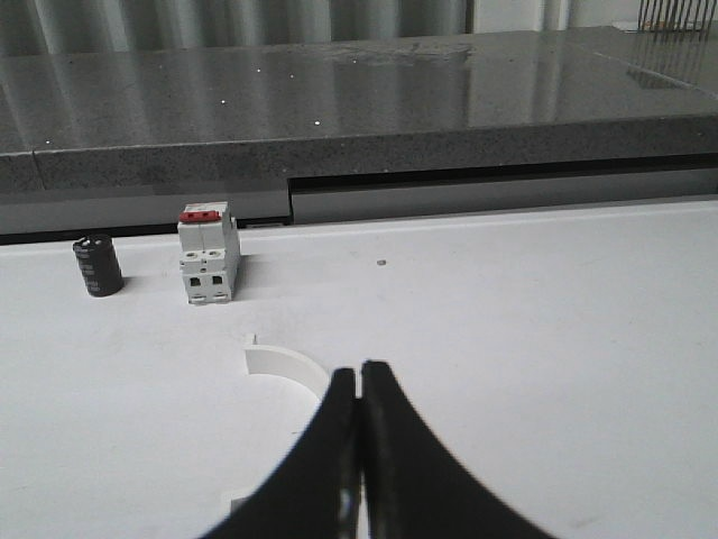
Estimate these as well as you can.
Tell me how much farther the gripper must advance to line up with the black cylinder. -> 33.3 cm
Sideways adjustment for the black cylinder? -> 22.2 cm to the left
